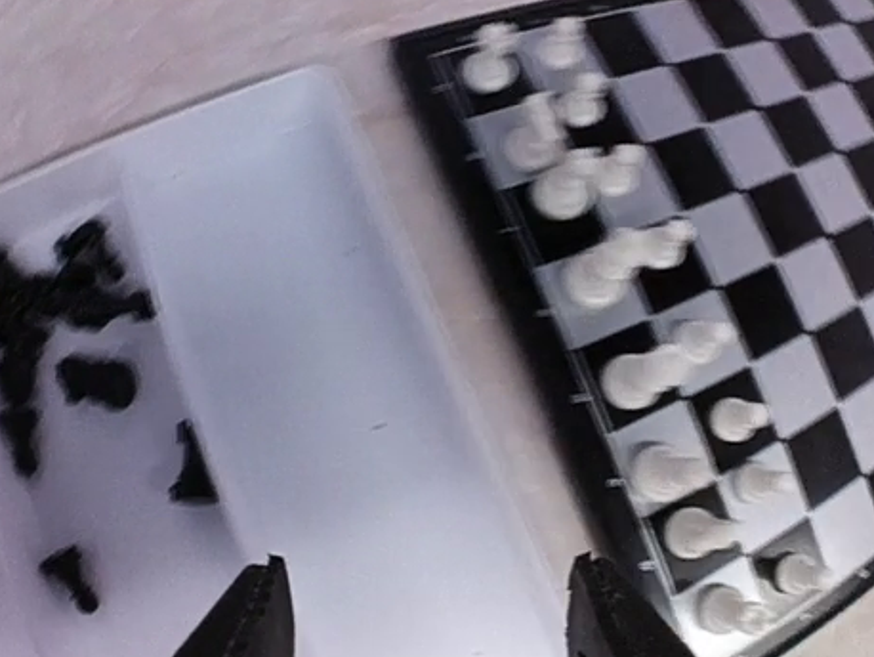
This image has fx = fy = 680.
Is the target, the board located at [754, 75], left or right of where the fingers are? right
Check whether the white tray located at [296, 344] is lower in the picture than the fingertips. no
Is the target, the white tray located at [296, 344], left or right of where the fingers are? left
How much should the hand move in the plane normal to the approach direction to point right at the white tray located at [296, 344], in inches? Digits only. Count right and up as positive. -1.7, -1.7
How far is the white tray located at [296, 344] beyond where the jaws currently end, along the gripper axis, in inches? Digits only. 5.3
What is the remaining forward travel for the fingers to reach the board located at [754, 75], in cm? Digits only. 21.7
